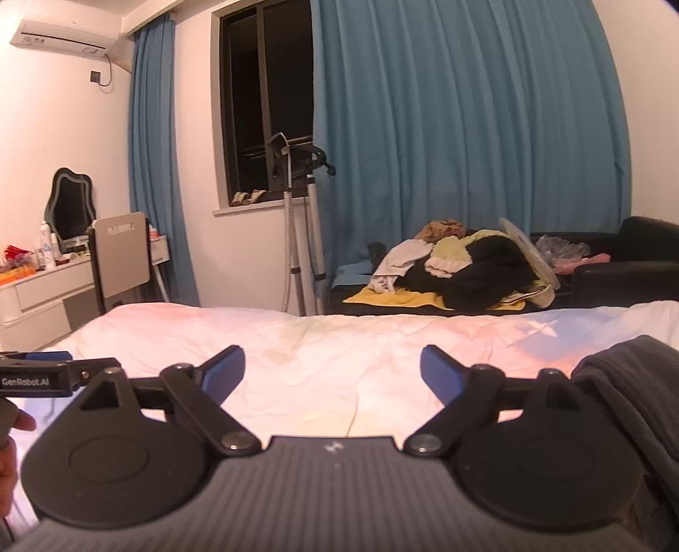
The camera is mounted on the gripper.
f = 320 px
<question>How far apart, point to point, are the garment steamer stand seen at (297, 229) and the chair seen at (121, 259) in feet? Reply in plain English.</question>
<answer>They're about 2.7 ft apart.</answer>
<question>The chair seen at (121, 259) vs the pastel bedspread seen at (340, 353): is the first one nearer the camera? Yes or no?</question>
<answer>no</answer>
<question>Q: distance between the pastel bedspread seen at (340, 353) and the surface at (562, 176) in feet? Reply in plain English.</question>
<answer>It's about 4.8 ft.</answer>
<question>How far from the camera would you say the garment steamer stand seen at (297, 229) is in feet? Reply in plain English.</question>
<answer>Depth: 4.7 ft.</answer>
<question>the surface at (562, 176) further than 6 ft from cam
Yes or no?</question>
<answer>no</answer>
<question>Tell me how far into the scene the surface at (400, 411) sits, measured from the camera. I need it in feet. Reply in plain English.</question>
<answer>Somewhere near 1.1 ft.</answer>
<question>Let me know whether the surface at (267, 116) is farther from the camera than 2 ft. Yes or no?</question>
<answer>yes</answer>
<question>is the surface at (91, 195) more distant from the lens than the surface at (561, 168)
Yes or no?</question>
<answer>yes</answer>
